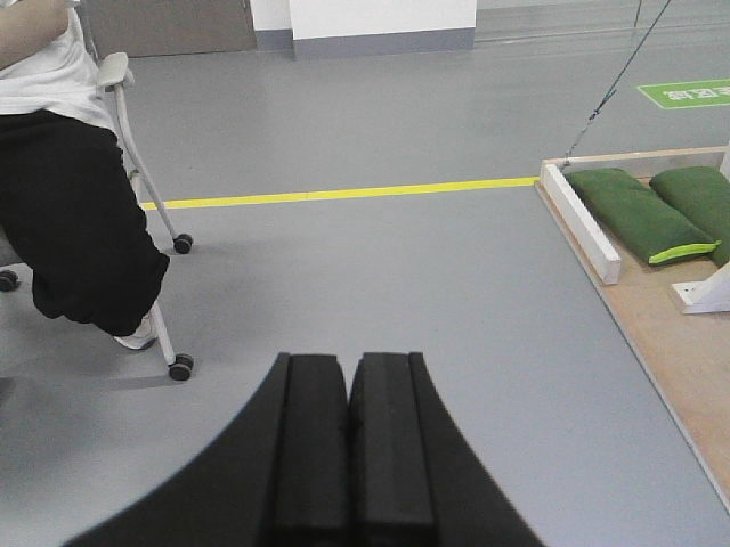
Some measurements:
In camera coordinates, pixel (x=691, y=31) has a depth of 3.10 meters.
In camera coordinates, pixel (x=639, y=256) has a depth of 1.52 meters.
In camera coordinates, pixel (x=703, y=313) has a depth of 1.34 meters.
